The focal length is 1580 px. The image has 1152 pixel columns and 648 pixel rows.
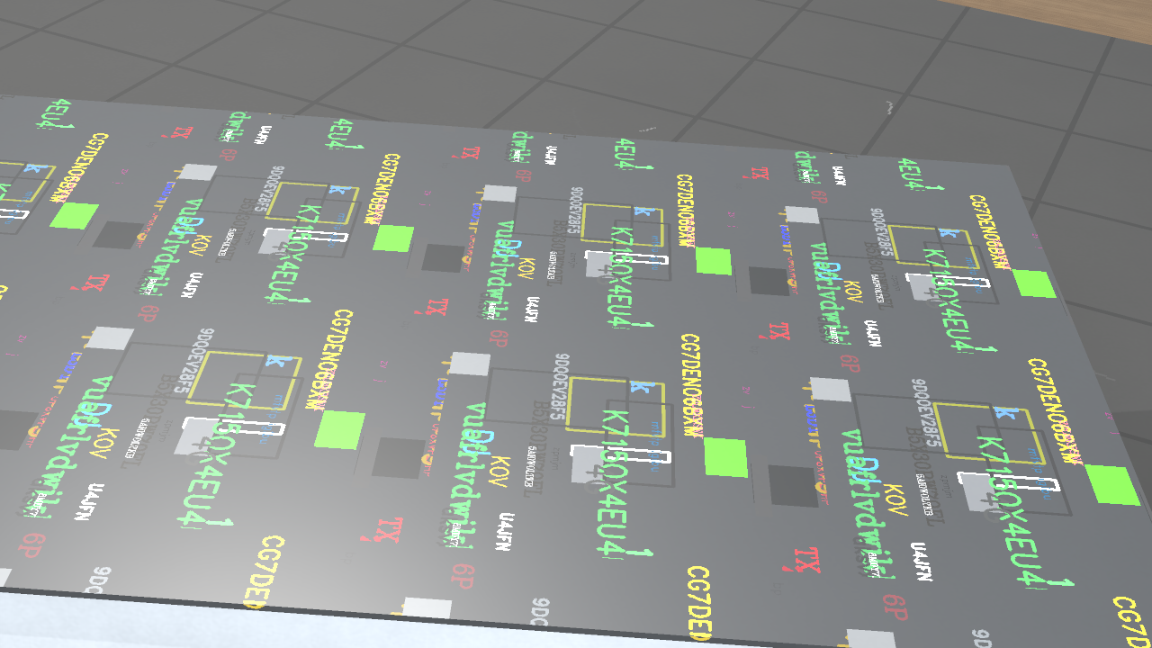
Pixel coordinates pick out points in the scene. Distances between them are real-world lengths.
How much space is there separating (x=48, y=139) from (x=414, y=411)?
0.115 meters

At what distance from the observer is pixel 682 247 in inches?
11.32

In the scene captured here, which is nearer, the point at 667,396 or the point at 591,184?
the point at 667,396

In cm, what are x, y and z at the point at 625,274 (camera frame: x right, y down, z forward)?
(0.9, -0.9, 27.8)

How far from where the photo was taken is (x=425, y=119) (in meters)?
0.373

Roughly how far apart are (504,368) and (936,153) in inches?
6.41

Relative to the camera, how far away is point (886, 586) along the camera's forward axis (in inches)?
8.40

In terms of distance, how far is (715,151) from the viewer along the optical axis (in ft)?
1.053

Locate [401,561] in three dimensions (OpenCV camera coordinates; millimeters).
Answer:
(-23, 32, 212)

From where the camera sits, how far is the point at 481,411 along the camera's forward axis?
0.242 meters

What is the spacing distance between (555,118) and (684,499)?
0.557ft

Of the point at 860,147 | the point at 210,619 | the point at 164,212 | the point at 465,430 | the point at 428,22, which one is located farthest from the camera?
the point at 428,22

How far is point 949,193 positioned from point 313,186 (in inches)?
4.88

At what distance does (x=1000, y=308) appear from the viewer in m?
0.276

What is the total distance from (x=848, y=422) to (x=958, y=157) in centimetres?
14.7

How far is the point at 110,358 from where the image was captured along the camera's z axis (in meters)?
0.248

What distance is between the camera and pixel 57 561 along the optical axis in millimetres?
208

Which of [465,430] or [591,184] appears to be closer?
[465,430]

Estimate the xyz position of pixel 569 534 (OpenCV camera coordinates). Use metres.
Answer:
(-0.001, 0.029, 0.219)

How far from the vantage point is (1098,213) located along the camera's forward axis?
1.157ft

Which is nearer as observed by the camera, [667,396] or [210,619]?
[210,619]

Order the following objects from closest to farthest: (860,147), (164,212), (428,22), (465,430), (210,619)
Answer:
(210,619) < (465,430) < (164,212) < (860,147) < (428,22)
